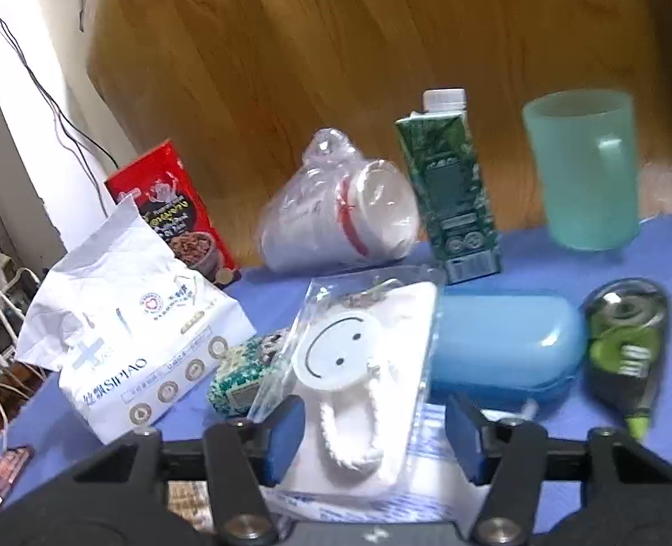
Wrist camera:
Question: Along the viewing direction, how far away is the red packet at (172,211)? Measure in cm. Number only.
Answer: 45

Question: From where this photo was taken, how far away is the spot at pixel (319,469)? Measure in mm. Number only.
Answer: 149

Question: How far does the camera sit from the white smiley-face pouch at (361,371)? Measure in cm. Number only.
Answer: 16

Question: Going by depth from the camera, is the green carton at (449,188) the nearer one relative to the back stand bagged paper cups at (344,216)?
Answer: yes

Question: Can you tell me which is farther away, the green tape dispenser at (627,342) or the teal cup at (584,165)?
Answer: teal cup

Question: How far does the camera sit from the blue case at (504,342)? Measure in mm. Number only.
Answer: 162

